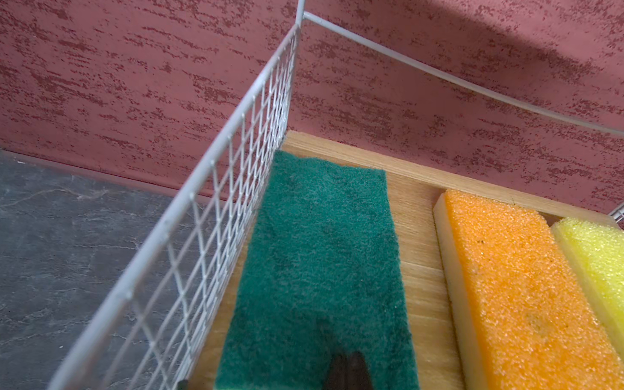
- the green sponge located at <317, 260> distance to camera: 128 mm
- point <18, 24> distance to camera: 378 mm
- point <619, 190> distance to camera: 390 mm
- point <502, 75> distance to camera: 315 mm
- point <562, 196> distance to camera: 412 mm
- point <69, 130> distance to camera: 471 mm
